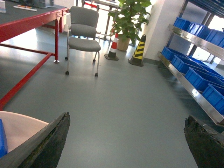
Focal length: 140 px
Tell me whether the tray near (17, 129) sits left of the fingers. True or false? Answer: true
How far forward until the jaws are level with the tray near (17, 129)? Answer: Around 9.6cm to go.
